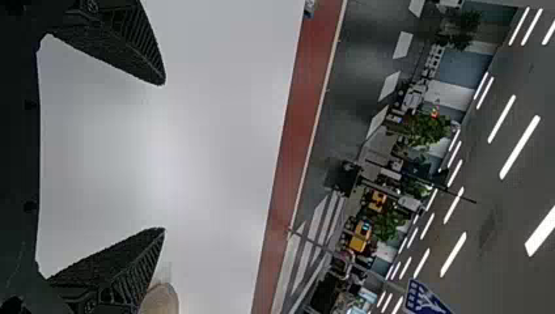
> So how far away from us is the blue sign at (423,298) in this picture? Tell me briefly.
About 297.3 cm.
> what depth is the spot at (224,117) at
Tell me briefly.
Roughly 36.3 cm from the viewpoint.
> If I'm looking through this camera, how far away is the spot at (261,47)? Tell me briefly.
36.8 cm or so.
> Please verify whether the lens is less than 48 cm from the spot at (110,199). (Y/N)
Y
